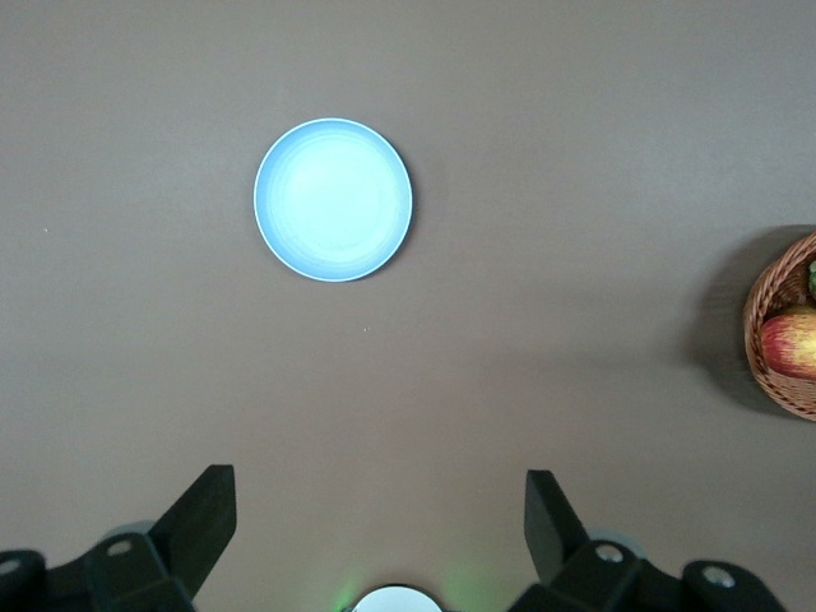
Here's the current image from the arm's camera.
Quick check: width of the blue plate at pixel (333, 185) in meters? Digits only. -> 0.197
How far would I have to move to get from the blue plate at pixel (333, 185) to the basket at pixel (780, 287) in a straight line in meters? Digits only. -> 0.557
